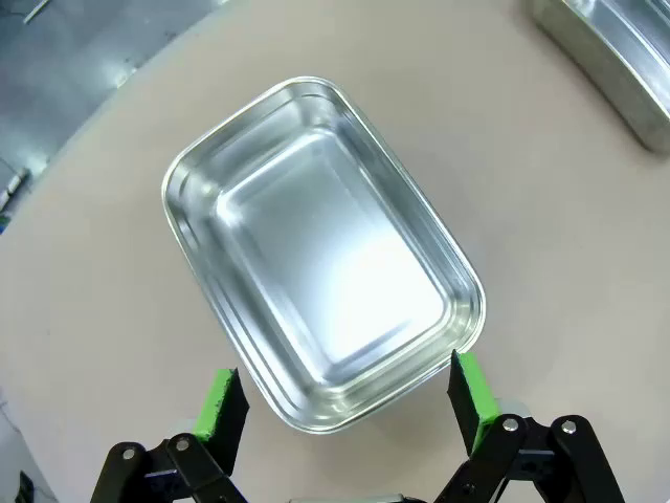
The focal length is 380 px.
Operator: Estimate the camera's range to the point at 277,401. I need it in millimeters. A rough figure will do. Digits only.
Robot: 194
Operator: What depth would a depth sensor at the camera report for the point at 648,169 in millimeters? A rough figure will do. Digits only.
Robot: 224
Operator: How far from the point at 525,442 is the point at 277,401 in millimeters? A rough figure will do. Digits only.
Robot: 134
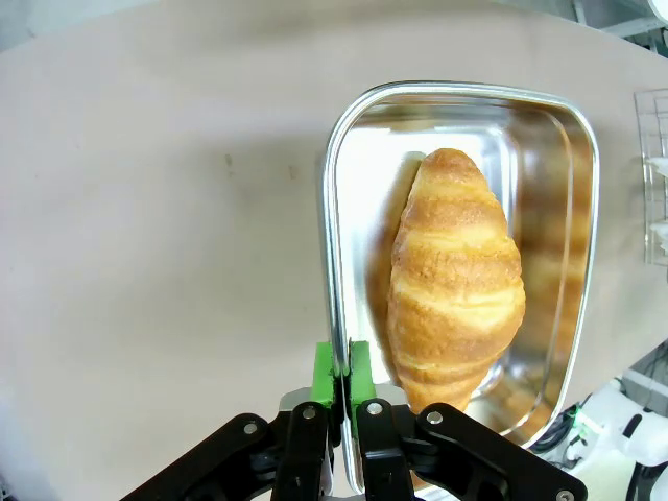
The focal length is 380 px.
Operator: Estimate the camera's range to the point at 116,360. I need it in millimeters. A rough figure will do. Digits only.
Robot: 316
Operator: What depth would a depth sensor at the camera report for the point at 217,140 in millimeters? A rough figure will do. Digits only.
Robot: 312
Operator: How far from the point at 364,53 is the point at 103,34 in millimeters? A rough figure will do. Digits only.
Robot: 254
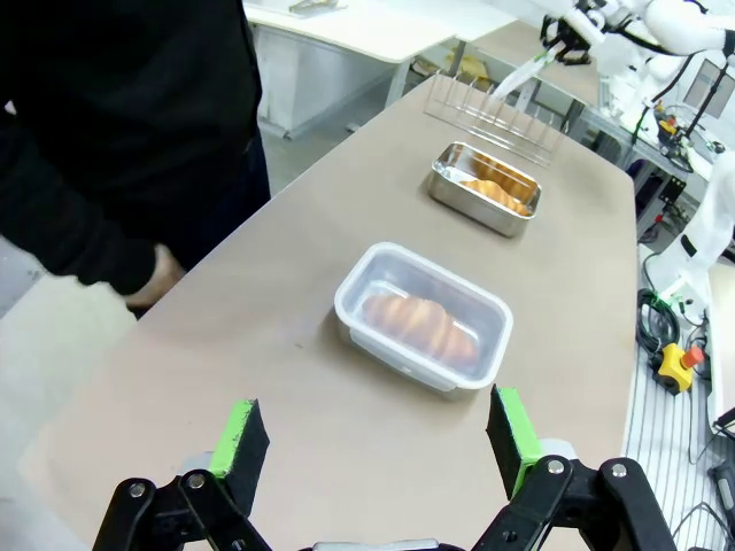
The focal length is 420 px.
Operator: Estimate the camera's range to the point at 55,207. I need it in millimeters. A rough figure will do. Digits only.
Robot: 327
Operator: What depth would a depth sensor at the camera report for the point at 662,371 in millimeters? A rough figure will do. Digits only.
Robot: 683
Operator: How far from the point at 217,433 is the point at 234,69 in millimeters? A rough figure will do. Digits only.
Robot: 416
